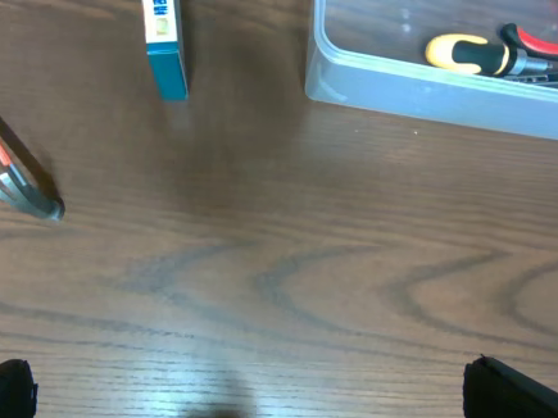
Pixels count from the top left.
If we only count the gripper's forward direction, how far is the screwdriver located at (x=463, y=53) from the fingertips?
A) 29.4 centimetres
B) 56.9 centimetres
A) 29.4 centimetres
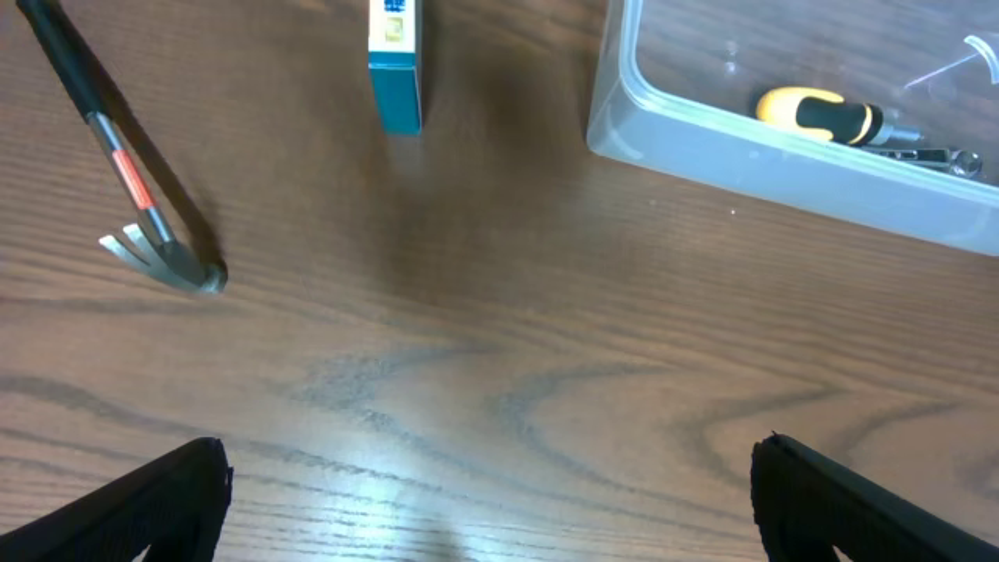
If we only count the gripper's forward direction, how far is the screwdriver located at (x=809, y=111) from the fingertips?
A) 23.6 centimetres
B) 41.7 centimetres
A) 23.6 centimetres
